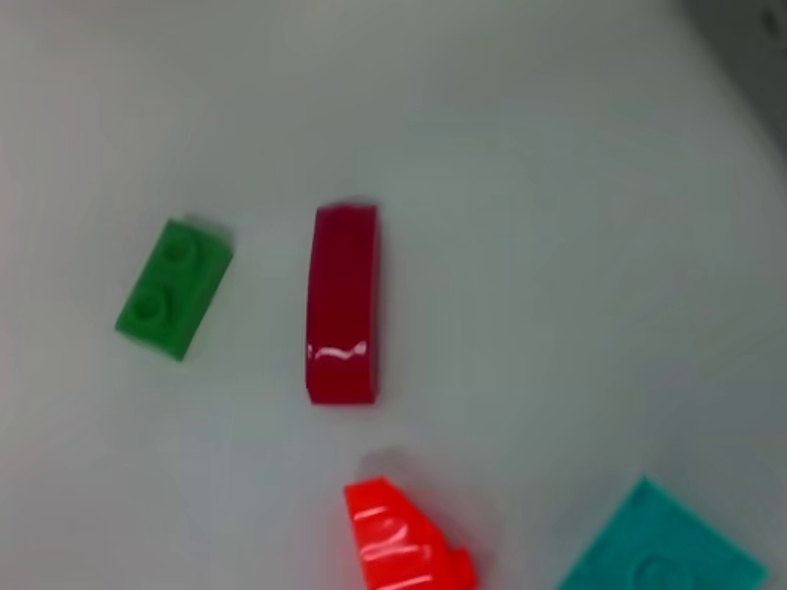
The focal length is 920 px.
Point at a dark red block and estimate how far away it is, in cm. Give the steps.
Position in the image: (344, 304)
Edges: (341, 404), (344, 202)
Apparent size = √((344 − 341)² + (404 − 202)²) = 202 px
Physical size ≈ 5.0 cm
Depth = focal length × physical size / apparent size = 920 × 5.0 / 202 = 22.8 cm
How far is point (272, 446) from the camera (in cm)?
22.3
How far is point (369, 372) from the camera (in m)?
0.213
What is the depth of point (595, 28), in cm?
24.2
